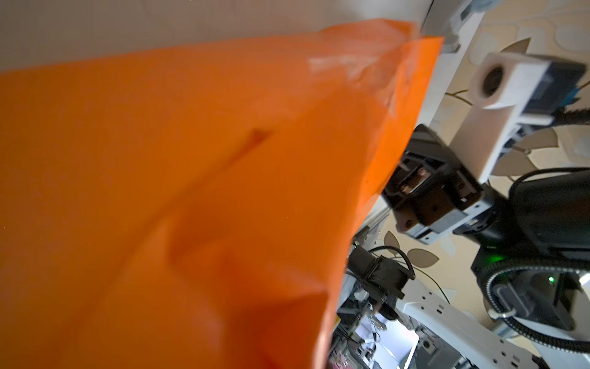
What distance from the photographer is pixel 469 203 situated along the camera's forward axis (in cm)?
17.3

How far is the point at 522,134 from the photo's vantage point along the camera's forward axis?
0.167m

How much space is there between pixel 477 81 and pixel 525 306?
231 mm

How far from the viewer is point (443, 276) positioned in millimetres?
684

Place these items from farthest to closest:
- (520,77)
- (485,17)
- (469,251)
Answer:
(469,251) > (485,17) > (520,77)

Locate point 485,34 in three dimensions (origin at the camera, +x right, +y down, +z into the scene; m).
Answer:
(0.458, -0.335, 0.491)

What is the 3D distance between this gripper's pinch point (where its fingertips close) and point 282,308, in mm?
16

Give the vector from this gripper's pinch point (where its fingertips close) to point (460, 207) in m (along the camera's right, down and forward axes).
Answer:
(0.144, -0.032, 0.083)

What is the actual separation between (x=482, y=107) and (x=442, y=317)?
0.405 m

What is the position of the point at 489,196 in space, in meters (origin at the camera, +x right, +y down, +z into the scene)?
(0.161, 0.010, 0.169)

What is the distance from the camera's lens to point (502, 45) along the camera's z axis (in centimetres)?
47.7

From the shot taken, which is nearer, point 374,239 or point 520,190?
point 520,190

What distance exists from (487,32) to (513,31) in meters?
0.047

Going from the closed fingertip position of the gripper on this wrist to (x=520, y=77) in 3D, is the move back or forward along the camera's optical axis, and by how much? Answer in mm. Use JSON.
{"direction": "forward", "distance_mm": 45}

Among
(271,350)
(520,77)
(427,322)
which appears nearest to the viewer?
(271,350)

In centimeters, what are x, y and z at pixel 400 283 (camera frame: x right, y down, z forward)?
(23.2, 20.4, 45.2)

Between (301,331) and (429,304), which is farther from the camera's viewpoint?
(429,304)

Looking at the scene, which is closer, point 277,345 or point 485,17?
point 277,345

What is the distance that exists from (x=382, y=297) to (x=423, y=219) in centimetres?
34.0

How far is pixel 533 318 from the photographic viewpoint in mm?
225

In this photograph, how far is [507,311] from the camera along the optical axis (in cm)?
23.7

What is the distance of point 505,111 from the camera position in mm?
155

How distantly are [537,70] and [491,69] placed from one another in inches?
1.00

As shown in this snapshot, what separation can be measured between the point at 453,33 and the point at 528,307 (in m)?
0.316

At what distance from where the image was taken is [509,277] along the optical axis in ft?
0.728

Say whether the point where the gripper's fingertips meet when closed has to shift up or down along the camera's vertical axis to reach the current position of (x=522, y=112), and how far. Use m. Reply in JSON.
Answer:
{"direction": "up", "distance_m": 0.101}

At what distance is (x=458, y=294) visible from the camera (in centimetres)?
66.4
